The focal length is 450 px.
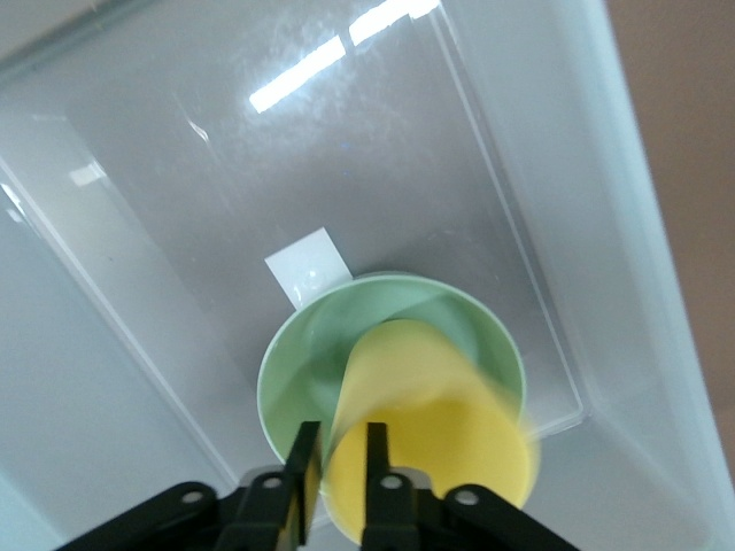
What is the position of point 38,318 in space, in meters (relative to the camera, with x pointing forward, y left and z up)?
(0.228, 0.172, -0.020)

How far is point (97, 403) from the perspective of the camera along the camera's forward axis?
23.4 cm

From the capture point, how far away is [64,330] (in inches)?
9.12

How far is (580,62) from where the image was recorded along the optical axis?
19.9cm

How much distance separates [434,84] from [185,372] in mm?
197

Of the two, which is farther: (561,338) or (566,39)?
(561,338)

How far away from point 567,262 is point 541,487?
0.410ft

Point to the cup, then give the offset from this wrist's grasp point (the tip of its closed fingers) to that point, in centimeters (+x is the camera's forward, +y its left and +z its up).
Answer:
(431, 431), offset (0.0, -3.3, 0.6)

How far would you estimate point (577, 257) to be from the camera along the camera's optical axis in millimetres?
230

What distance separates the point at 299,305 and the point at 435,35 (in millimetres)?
144

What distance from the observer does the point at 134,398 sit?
0.243 m

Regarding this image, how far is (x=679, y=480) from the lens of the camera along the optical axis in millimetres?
230

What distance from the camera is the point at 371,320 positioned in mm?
237

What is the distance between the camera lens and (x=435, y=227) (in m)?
0.222

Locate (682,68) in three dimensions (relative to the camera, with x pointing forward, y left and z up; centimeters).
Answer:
(20.6, -14.5, 9.9)

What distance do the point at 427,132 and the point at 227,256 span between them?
116 mm

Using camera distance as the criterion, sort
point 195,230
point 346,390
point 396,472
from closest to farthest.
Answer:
point 396,472
point 346,390
point 195,230

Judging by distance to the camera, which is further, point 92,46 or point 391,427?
point 92,46
